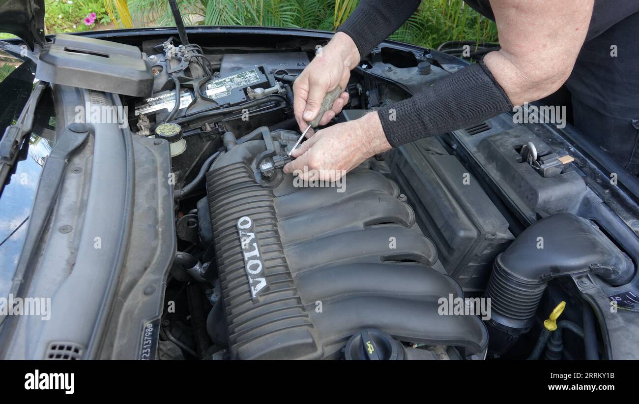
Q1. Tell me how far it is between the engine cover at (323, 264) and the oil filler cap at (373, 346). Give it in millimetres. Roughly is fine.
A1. 148 mm.

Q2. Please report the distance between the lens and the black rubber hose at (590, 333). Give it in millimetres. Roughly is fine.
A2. 777 mm.

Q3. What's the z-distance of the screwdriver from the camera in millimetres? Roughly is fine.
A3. 1008 mm.

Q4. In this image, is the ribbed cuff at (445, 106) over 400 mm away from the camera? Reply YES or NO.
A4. YES.

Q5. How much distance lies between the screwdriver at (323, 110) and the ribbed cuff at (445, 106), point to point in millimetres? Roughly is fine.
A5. 240 mm.

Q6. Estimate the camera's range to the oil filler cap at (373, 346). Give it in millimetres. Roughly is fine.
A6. 716 mm.

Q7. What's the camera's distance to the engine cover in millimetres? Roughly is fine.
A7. 820 mm.

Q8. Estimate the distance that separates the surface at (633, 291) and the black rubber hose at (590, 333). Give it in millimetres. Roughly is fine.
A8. 84 mm.

